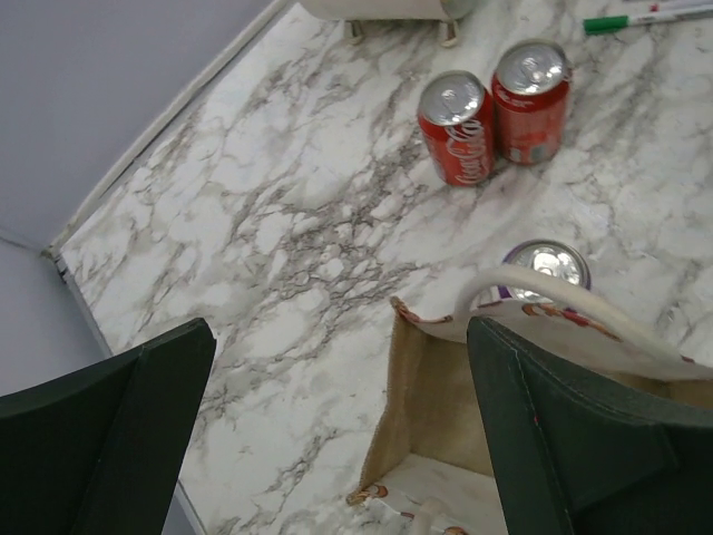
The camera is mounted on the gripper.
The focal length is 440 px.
Tell me how far into the scene the surface at (55,287) sits, measured from the camera. In mm, please. Tell me briefly. Answer: Estimated at 643 mm.
Please tell me whether the surface at (218,107) or the surface at (265,358) is farther from the camera. Tell me briefly. Answer: Probably the surface at (218,107).
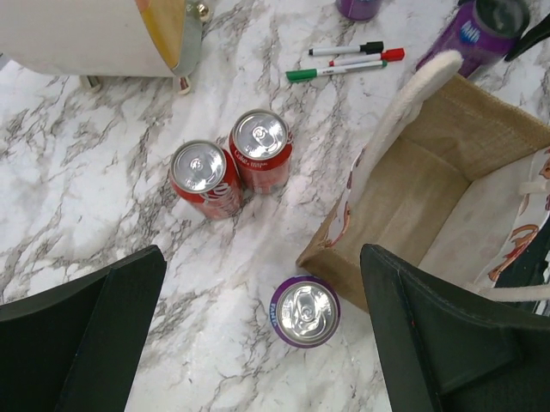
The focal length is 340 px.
Tell me how far into the scene the surface at (180,374) sits, measured from the camera. In mm, please. Tell me briefly. Answer: Estimated at 388 mm.
Please tell me whether the surface at (429,378) or the surface at (490,178) is farther from the camera. Tell me briefly. Answer: Probably the surface at (490,178).
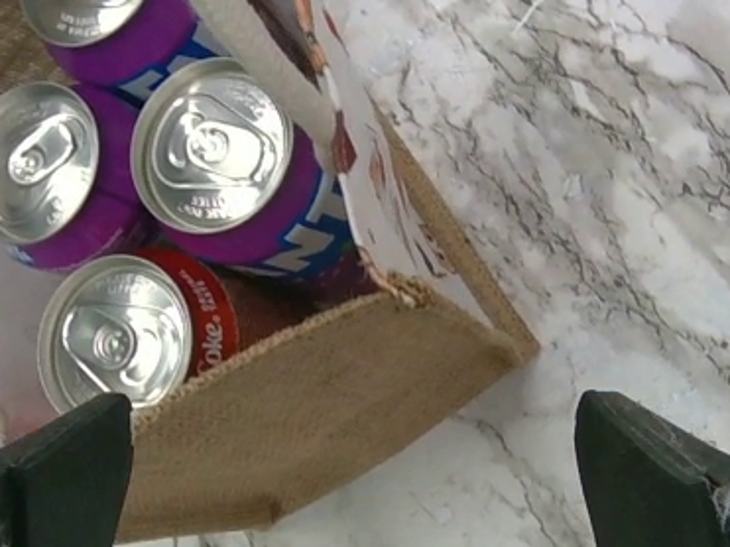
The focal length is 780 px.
Tell me how far into the scene the surface at (528,437) sits, measured from the camera. In mm, please. Tell me briefly. Answer: Estimated at 300 mm.
Please tell me whether the surface at (652,233) or the surface at (254,239) is farther from the camera. Tell me briefly. Answer: Probably the surface at (652,233).
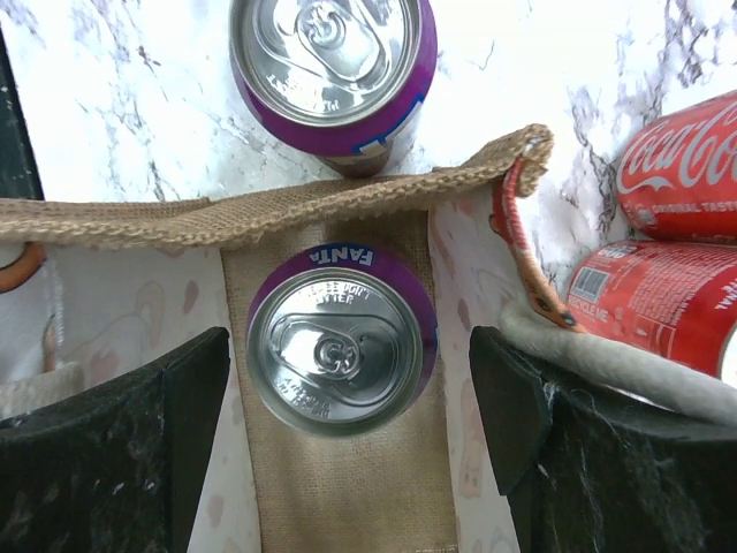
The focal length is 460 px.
Tell me how far into the scene the surface at (357,24) sits, measured from the camera. In mm, please. Tell me briefly. Answer: Estimated at 125 mm.
Please tell me whether the surface at (129,336) or the surface at (631,402) is farther from the camera. Tell me briefly. Answer: Probably the surface at (129,336).
